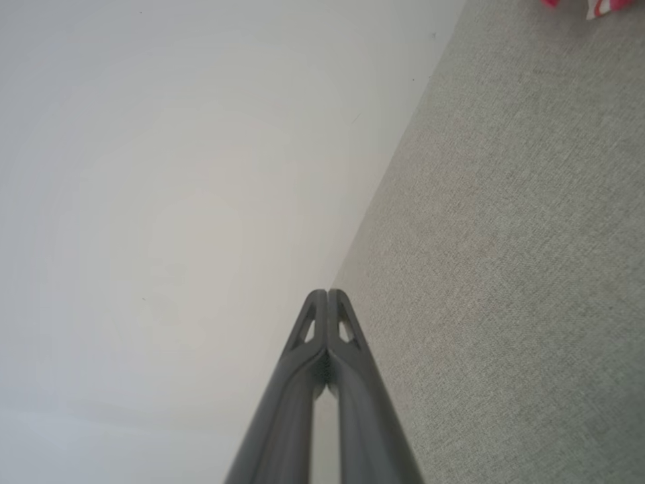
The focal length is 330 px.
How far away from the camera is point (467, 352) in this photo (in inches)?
7.39

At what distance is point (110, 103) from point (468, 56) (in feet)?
1.517

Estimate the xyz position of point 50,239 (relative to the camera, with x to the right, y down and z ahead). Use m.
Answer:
(-0.443, -0.004, 0.536)

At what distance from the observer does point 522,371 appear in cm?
15.5

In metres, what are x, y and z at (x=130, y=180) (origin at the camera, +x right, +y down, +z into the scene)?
(-0.305, -0.098, 0.527)

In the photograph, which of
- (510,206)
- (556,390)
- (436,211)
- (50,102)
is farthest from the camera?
(50,102)

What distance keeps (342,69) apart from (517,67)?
0.355 metres

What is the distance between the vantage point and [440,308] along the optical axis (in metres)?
0.217

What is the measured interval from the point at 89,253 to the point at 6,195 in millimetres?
141

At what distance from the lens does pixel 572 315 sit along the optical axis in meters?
0.139

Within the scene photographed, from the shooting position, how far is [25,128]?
0.451 metres

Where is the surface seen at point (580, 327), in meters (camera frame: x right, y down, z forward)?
(0.106, 0.035, 0.135)

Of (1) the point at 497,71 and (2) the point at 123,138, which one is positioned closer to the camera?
(1) the point at 497,71

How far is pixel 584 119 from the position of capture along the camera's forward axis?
0.504 feet

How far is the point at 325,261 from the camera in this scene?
69.4 centimetres

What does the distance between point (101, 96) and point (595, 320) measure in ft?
1.892

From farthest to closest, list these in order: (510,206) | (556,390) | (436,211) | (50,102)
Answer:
(50,102)
(436,211)
(510,206)
(556,390)

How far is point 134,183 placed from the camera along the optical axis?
532mm

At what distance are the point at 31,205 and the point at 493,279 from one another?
2.079ft

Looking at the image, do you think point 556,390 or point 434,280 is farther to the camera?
point 434,280

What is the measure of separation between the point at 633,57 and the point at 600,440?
0.517ft

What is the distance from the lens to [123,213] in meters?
0.548
